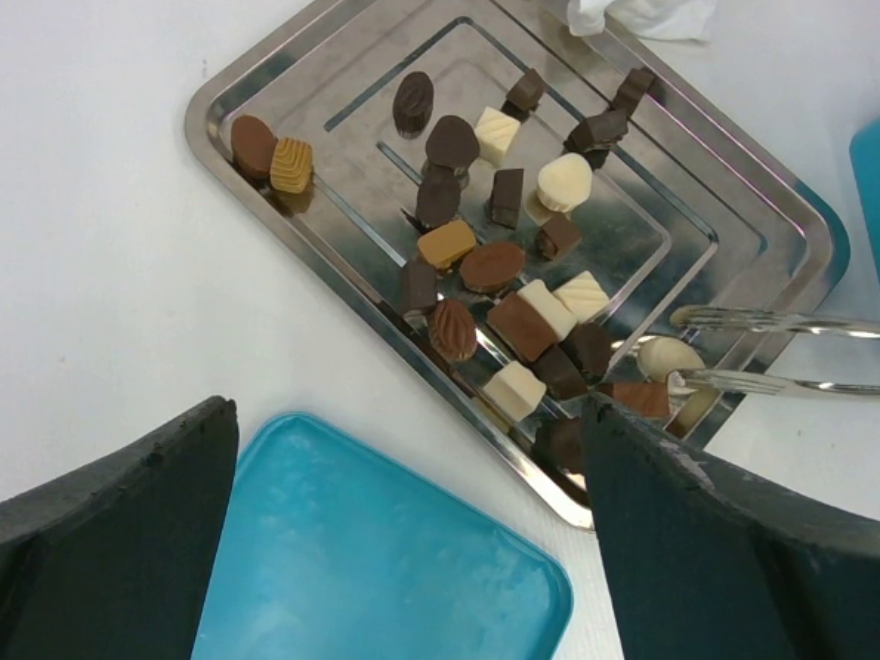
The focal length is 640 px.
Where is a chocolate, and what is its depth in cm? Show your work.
Position in the image: (416, 93)
Edge pixels: (406, 138), (419, 71)
Apparent size = sqrt((419 - 406)^2 + (138 - 71)^2) = 68 px
True size ≈ 4.0 cm
Distance from the camera = focal length * true size / apparent size = 640 * 4.0 / 68 = 37.6 cm
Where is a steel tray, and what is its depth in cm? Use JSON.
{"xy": [707, 228], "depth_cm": 39.2}
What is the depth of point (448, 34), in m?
0.411
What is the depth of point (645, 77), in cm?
38.9
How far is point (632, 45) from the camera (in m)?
0.411
